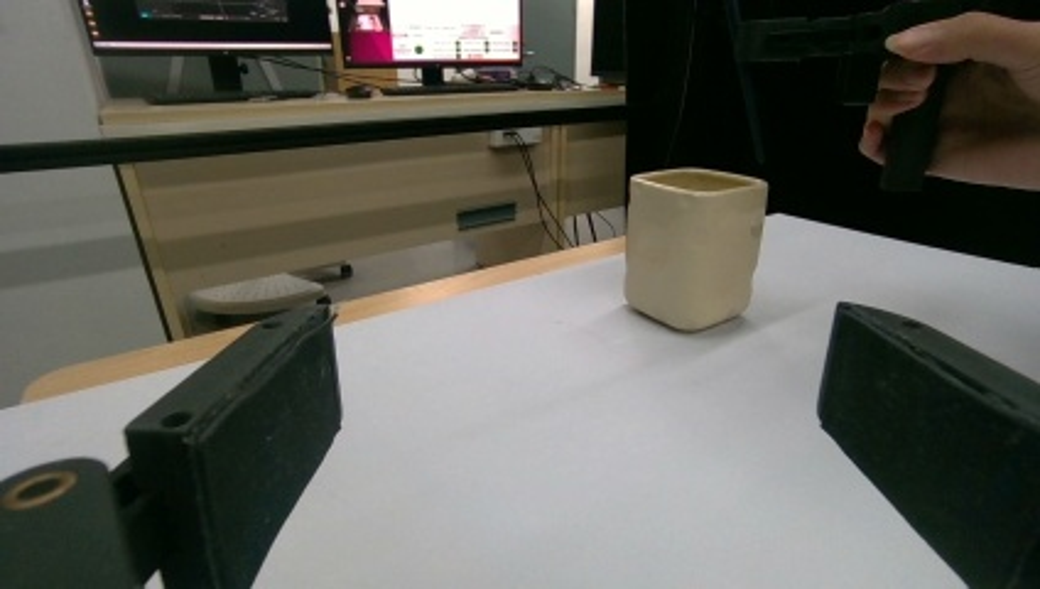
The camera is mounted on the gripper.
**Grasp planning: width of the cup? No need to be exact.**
Approx. 4 inches

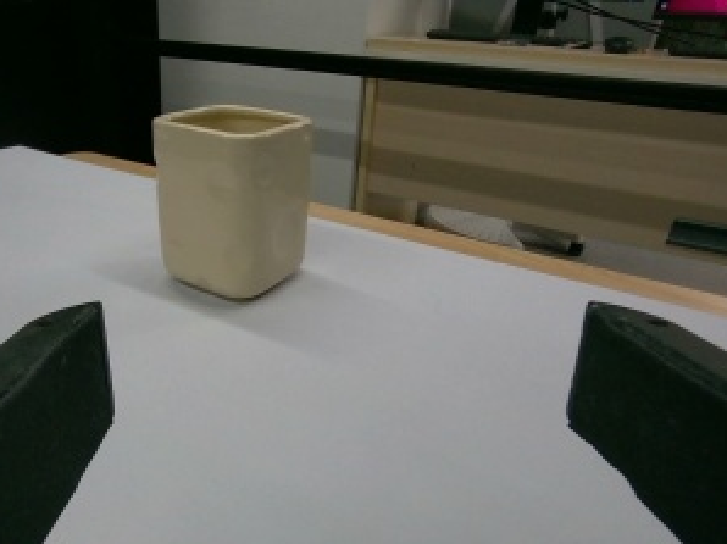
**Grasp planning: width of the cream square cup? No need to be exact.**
Approx. 4 inches

